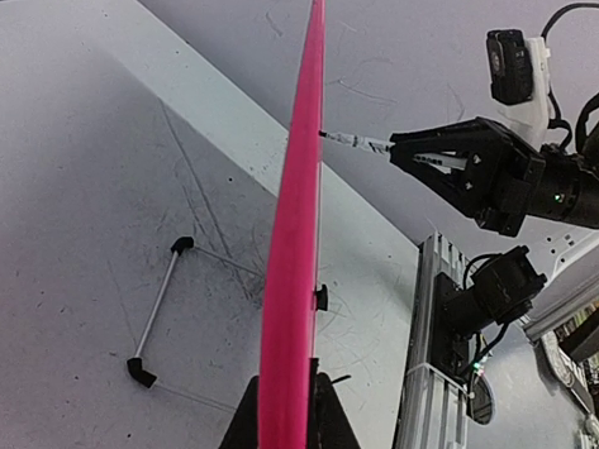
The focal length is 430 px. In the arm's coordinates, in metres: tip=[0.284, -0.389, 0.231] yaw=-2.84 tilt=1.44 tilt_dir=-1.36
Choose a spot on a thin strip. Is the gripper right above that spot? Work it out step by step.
Thin strip: pixel (298, 214)
Spot straight below the gripper: below the picture
Error right in the picture: about -0.030 m
Error up in the picture: about 0.001 m
Picture right, in the arm's axes = (cos(yaw), sin(yaw)) = (cos(-2.84), sin(-2.84)) = (-0.955, -0.297)
Picture up, in the arm's axes = (-sin(yaw), cos(yaw)) = (0.297, -0.955)
Move = error right * picture right + error up * picture up = -0.030 * (-0.955, -0.297) + 0.001 * (0.297, -0.955) = (0.029, 0.008) m
Target = tip + move = (0.284, -0.389) + (0.029, 0.008) = (0.313, -0.381) m
Distance to move = sqrt(0.029^2 + 0.008^2) = 0.030 m
Lined up (within 0.02 m)? 0.030 >= 0.02, so no
